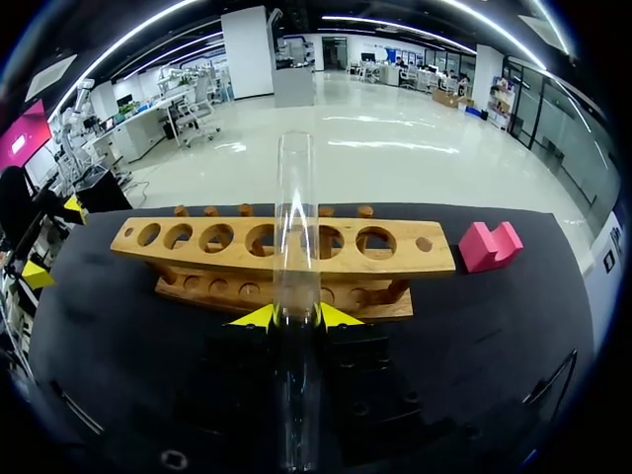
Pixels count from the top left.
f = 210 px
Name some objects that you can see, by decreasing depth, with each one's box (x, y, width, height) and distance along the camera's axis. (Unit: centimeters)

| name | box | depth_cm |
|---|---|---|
| white office chair | [369, 64, 11, 19] | 463.9 |
| white office chair | [356, 63, 11, 19] | 463.4 |
| white office chair | [359, 61, 16, 22] | 452.5 |
| white desk | [379, 64, 21, 22] | 444.4 |
| white office chair | [399, 68, 18, 22] | 439.2 |
| cardboard box | [433, 89, 26, 19] | 378.2 |
| white office chair | [444, 78, 14, 16] | 373.9 |
| white office chair | [176, 74, 45, 73] | 224.9 |
| wooden test tube rack | [111, 204, 343, 117] | 9.7 |

